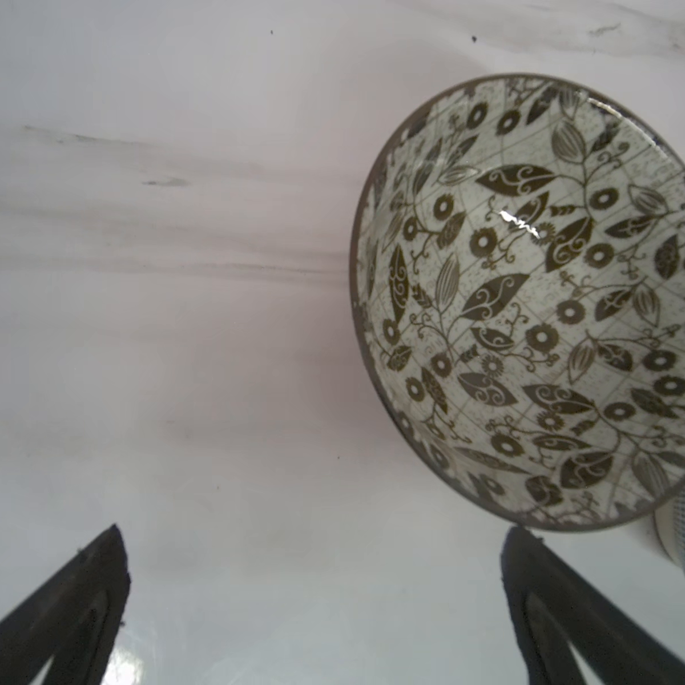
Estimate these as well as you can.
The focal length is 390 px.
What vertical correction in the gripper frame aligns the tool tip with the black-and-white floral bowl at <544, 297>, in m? Up 0.03 metres
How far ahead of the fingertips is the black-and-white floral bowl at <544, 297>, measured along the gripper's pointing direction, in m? Roughly 0.07 metres
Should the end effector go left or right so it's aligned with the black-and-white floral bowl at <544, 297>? Right
